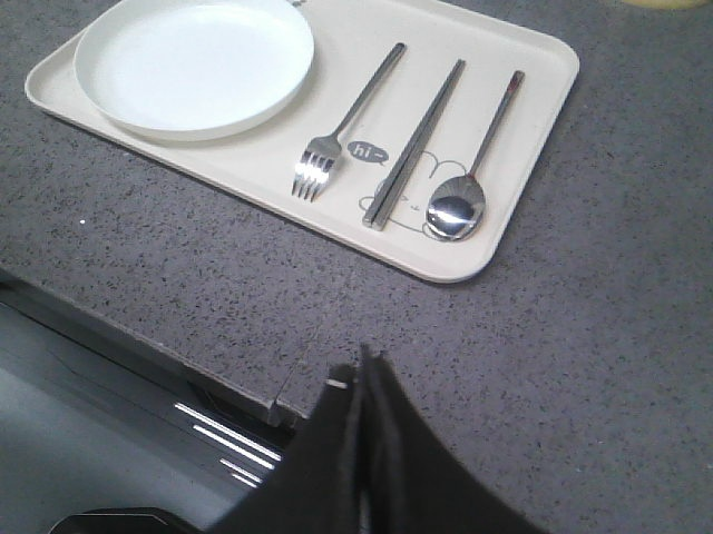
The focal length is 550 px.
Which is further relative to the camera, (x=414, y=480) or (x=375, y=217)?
(x=375, y=217)

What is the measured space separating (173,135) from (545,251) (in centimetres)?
27.0

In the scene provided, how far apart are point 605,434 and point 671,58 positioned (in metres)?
0.345

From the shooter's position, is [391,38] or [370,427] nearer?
[370,427]

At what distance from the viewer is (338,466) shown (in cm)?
7.6

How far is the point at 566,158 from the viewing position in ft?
1.334

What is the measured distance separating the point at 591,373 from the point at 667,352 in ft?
0.162

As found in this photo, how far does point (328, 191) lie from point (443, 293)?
0.109 metres

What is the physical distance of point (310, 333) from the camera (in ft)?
1.077

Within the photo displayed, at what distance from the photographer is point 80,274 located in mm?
348

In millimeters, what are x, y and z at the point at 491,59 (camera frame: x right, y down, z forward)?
(117, -164, 465)

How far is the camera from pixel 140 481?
1080mm

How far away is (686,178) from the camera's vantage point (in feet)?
1.302

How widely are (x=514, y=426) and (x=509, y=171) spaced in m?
0.183

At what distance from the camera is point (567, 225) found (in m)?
0.373

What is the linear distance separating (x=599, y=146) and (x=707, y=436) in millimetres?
214

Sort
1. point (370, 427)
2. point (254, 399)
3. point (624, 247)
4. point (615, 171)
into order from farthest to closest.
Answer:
point (615, 171)
point (624, 247)
point (254, 399)
point (370, 427)

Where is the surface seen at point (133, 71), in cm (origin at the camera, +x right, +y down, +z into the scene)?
(-17.7, -14.7, 44.5)

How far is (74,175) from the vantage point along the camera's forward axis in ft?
1.285

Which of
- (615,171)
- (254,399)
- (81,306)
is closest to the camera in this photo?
(254,399)

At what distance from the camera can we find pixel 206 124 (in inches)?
16.22

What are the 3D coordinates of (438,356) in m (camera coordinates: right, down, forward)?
(0.050, 0.060, 0.321)
